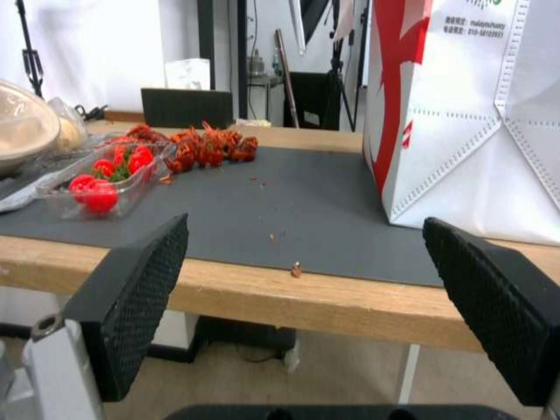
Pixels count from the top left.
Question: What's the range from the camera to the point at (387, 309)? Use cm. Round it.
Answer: 21 centimetres.

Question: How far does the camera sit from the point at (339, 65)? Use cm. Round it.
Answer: 215 centimetres.

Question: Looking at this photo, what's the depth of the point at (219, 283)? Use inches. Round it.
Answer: 9 inches.

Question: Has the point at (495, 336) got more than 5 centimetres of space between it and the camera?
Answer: Yes.

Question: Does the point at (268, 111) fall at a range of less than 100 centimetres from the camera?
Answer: No.

